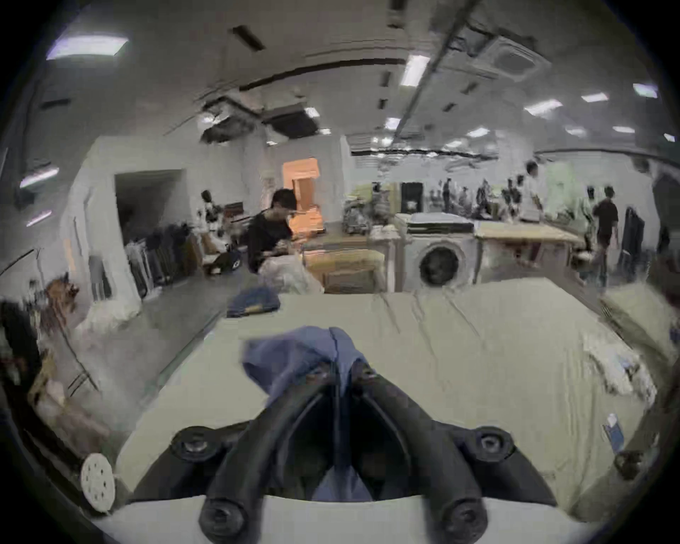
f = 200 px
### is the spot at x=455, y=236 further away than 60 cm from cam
Yes

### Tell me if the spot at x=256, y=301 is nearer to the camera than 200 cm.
Yes

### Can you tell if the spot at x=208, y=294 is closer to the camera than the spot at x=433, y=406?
No

